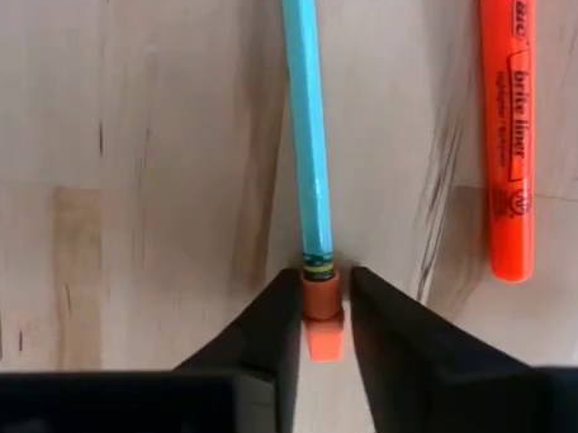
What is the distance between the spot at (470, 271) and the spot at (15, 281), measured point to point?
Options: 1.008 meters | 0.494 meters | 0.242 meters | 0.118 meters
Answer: 0.118 meters
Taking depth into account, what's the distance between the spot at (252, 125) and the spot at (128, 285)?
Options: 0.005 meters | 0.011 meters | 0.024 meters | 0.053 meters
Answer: 0.053 meters
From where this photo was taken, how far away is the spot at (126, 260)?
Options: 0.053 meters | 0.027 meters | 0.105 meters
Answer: 0.105 meters
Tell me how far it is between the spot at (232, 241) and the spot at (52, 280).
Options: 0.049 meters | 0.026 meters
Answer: 0.049 meters
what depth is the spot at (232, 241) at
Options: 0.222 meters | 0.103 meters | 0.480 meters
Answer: 0.103 meters
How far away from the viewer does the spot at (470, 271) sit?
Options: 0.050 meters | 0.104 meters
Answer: 0.104 meters
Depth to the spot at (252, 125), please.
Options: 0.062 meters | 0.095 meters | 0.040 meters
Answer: 0.095 meters
